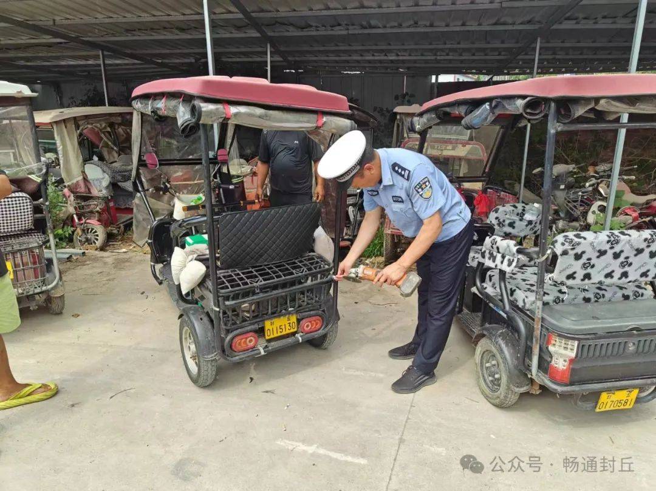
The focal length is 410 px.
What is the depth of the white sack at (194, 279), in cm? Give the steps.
Edge pixels: (204, 264), (182, 294)
Actual span ≈ 26.4 cm
Apparent span = sqrt((204 - 182)^2 + (294 - 264)^2) = 37 px
Depth = focal length * actual span / apparent span = 410 * 26.4 / 37 = 292.5 cm
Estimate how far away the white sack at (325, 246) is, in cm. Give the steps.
Edge pixels: (318, 226), (331, 262)
Actual span ≈ 31.7 cm
Apparent span = sqrt((331 - 318)^2 + (262 - 226)^2) = 38 px
Depth = focal length * actual span / apparent span = 410 * 31.7 / 38 = 342.0 cm
